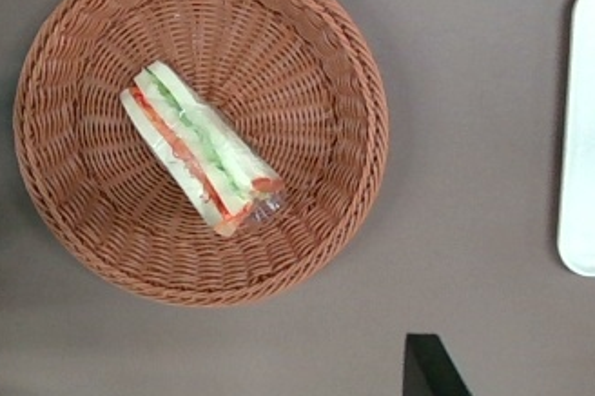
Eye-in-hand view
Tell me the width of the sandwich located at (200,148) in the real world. 5.4cm
